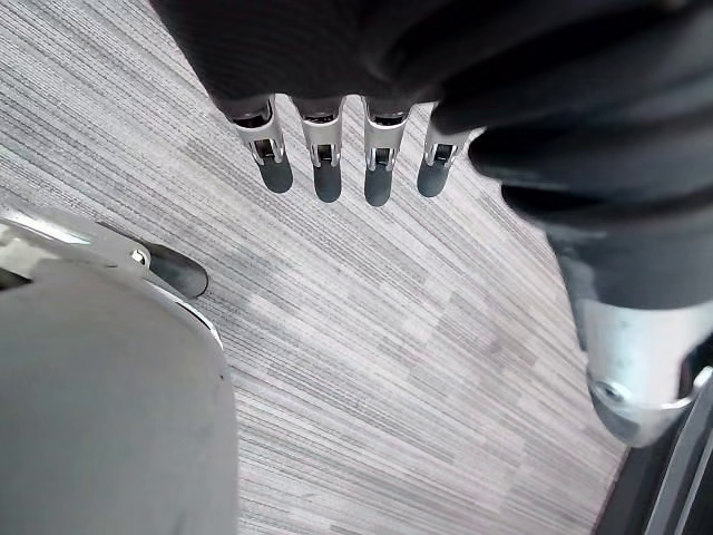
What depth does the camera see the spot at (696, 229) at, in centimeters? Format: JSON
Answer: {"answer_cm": 6.1}
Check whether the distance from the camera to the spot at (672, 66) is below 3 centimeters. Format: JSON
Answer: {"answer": false}
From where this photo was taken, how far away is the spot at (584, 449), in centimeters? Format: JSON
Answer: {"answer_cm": 99.8}
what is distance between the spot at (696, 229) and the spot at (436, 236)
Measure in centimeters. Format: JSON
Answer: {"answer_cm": 64.9}
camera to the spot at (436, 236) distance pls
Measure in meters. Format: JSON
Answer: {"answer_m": 0.700}
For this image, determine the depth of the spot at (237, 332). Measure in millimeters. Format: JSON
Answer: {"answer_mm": 558}
